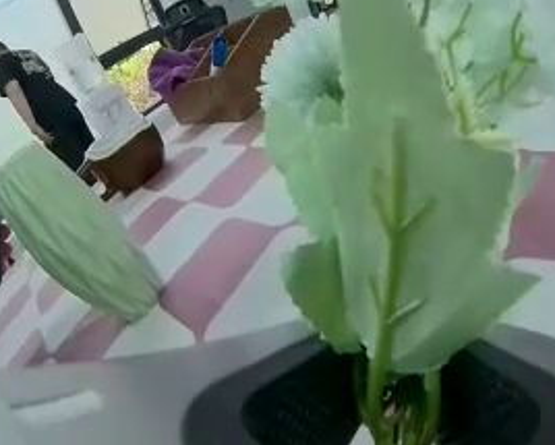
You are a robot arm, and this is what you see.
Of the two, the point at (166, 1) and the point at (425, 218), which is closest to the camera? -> point at (425, 218)
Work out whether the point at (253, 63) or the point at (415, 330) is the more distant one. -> point at (253, 63)
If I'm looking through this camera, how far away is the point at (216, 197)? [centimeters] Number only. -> 29.4
